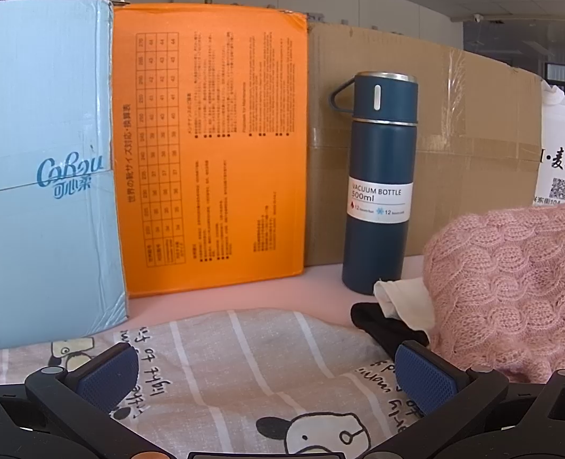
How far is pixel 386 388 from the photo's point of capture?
0.23 metres

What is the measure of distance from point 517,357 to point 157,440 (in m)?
0.18

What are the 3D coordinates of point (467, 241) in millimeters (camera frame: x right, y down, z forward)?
(116, 6, 231)

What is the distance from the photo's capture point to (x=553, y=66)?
16.548ft

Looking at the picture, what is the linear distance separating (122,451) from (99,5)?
0.30m

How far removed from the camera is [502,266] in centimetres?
22.0

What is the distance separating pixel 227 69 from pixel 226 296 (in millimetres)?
219

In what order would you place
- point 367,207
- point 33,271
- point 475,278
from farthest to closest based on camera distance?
point 367,207
point 33,271
point 475,278

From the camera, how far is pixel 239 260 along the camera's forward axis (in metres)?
0.40

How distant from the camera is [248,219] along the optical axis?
1.300ft

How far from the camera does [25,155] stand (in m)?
0.23

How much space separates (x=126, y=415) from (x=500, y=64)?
0.59 metres

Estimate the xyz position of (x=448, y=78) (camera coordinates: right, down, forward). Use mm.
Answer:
(208, -191, 443)

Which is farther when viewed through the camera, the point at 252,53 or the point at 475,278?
the point at 252,53

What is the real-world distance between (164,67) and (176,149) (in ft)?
0.26

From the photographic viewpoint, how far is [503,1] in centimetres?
385.5

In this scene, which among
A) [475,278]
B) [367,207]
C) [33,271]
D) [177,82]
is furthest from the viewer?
[367,207]

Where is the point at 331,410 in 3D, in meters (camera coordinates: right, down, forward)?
(0.029, 0.103, 0.208)

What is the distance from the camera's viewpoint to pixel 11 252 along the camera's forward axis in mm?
238

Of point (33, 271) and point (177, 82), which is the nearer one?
point (33, 271)

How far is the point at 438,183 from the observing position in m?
0.48

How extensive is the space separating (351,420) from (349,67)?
0.34 metres

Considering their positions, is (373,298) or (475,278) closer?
(475,278)
